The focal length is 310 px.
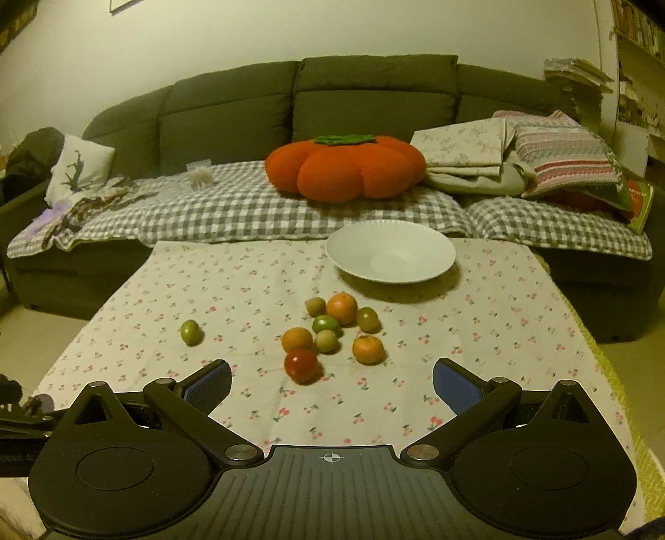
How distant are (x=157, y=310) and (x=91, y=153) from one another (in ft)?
3.831

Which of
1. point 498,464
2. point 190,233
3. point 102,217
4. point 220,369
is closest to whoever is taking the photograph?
point 498,464

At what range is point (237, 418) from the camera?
0.294 metres

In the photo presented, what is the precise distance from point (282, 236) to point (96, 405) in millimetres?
565

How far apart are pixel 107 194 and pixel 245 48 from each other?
0.858 meters

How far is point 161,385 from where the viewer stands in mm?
82

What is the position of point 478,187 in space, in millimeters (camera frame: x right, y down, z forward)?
(361, -248, 682)

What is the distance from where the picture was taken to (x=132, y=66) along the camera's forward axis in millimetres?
1058

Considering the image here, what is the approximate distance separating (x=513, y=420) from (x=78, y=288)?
118.3cm

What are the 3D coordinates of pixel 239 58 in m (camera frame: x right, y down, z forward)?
(-0.420, -1.027, 1.064)

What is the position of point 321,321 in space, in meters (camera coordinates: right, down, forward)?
(-0.015, 0.043, 0.391)

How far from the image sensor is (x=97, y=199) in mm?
832

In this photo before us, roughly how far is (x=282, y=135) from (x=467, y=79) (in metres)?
0.737

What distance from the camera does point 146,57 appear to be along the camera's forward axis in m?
1.041

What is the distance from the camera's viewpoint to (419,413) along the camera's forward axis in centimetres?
29.0

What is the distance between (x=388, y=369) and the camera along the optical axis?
0.342 m

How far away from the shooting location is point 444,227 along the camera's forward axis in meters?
0.572

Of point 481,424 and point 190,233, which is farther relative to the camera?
point 190,233

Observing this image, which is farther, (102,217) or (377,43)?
(377,43)

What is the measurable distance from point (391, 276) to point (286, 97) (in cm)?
91.1

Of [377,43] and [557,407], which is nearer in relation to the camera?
[557,407]

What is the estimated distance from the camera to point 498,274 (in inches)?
19.14

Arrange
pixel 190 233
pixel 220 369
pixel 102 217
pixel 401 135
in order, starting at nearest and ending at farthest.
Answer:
pixel 220 369
pixel 190 233
pixel 102 217
pixel 401 135
